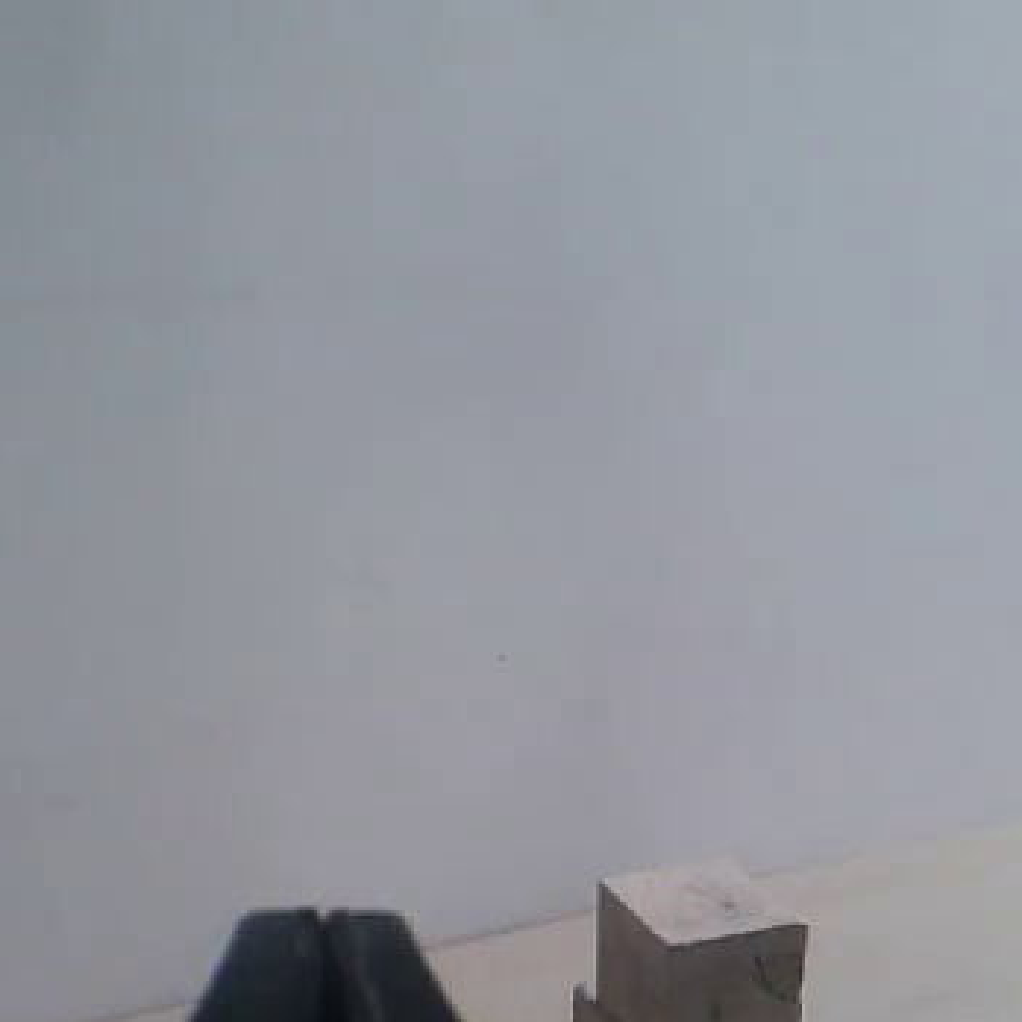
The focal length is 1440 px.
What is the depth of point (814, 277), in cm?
77.8
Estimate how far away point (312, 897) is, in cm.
77.6
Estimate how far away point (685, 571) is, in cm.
80.3
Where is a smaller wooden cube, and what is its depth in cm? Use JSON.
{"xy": [694, 950], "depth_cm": 36.3}
